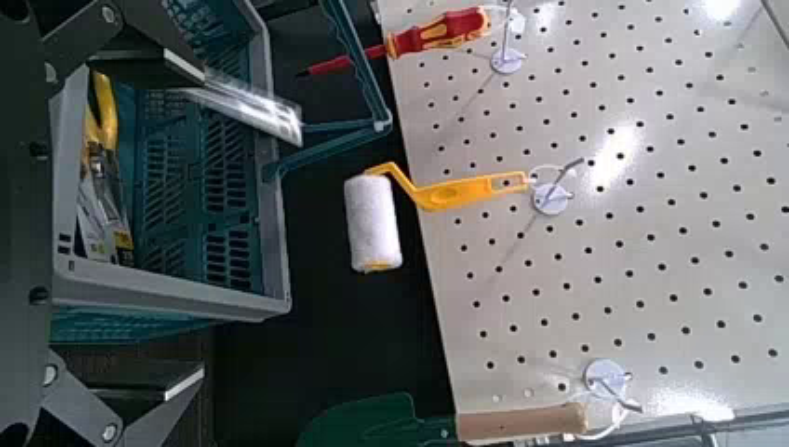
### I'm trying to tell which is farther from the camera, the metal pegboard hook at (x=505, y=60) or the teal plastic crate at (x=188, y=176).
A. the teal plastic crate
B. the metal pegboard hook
B. the metal pegboard hook

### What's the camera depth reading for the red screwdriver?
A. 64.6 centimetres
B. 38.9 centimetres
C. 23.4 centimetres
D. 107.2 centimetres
B. 38.9 centimetres

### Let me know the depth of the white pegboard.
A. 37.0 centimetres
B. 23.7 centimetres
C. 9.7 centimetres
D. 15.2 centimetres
A. 37.0 centimetres

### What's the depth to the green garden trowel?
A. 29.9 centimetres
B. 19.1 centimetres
A. 29.9 centimetres

